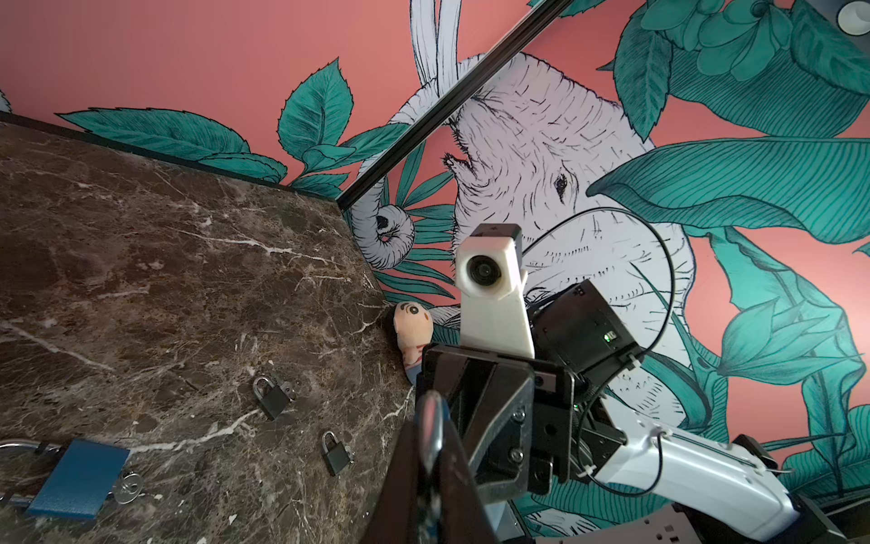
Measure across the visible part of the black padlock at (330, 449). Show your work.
Real span ≈ 4.8 cm
Endpoints: (321, 438), (344, 467)
Span in the image = √((344 − 321)² + (467 − 438)²) = 37 px
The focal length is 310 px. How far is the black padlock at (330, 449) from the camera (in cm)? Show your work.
Depth = focal length × real span ÷ span in the image = 310 × 4.8 ÷ 37 = 40.2 cm
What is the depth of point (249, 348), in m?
0.41
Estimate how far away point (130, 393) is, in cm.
29.0
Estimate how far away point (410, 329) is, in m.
0.64
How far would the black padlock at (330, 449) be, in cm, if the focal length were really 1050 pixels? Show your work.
Depth = focal length × real span ÷ span in the image = 1050 × 4.8 ÷ 37 = 136.2 cm
